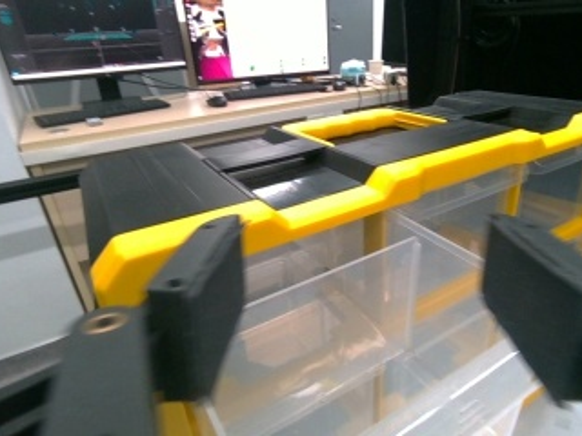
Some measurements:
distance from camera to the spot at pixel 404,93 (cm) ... 168.4
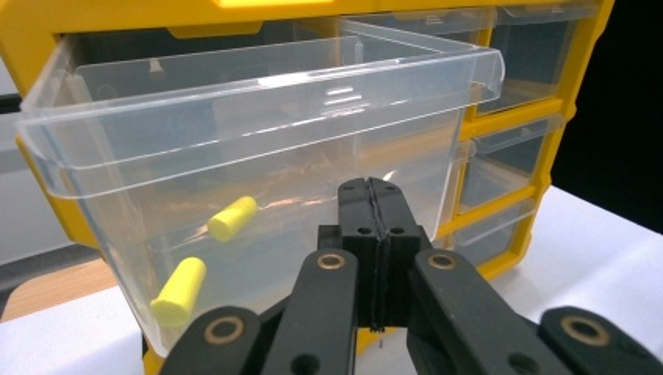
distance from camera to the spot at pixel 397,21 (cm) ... 18.8
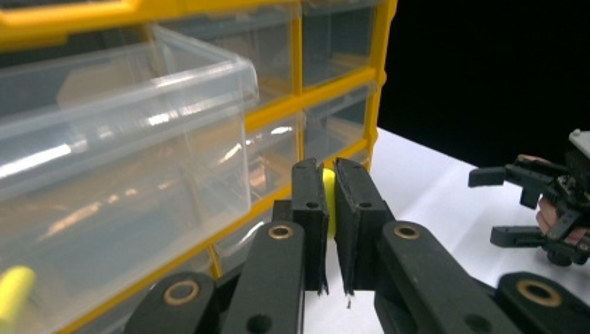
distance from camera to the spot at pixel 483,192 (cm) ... 49.3
